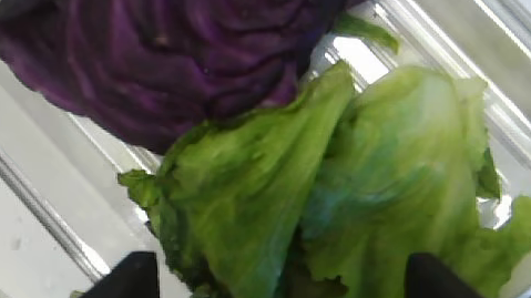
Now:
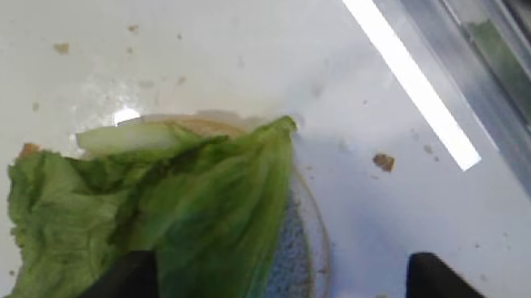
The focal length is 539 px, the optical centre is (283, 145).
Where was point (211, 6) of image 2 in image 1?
out of view
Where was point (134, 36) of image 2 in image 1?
out of view
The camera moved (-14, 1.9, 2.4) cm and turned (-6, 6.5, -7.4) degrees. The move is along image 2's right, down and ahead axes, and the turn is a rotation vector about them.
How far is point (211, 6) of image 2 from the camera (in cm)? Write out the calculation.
Same point in image 1: out of view, so can't triangulate
Depth by eye ≈ 17.4 cm
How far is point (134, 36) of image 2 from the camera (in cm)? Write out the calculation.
Same point in image 1: out of view, so can't triangulate
Depth by eye ≈ 17.6 cm
